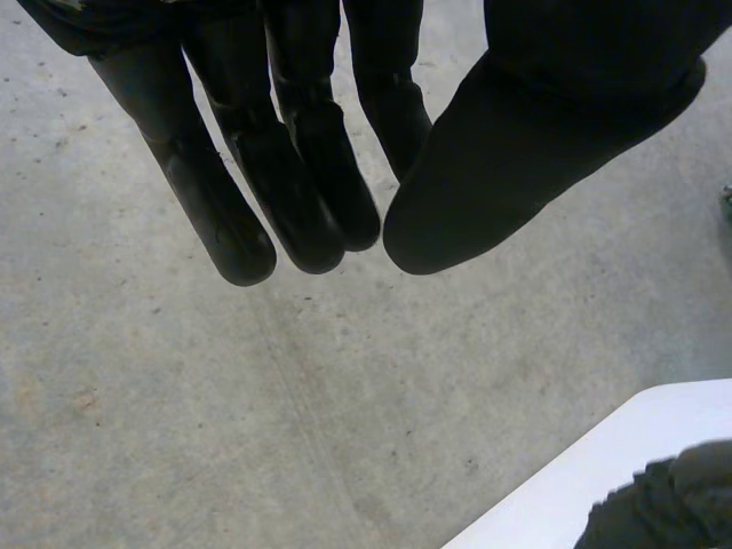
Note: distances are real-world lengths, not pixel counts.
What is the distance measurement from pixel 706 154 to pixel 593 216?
543 millimetres

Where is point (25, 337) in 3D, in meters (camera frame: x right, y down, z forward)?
(-0.433, 0.076, 0.564)

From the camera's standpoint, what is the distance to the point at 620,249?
1005mm

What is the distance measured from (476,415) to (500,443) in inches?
2.49

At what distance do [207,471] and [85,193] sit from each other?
0.42 m

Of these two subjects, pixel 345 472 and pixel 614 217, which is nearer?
pixel 345 472

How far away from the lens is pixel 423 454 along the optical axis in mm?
705

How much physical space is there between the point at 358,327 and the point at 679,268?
83.5 centimetres

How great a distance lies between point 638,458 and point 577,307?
32.7cm

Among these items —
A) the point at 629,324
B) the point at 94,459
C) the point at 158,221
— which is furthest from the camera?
the point at 629,324

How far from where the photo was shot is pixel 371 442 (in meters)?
0.68

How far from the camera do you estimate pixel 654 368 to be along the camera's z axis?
937mm

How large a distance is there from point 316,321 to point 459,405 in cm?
27.9

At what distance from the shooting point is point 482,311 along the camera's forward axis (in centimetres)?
82.3

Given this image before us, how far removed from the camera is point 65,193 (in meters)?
0.62

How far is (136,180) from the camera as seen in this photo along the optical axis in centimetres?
66.6

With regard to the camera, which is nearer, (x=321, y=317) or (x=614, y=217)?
(x=321, y=317)

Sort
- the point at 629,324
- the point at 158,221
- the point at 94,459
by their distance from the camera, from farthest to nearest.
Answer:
1. the point at 629,324
2. the point at 158,221
3. the point at 94,459

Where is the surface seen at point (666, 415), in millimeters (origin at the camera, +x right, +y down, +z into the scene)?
(496, 228, 738)

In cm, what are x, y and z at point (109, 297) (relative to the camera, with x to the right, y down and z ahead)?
(-35.2, 2.7, 61.0)

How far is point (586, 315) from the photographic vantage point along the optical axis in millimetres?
913

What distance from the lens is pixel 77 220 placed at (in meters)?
0.62
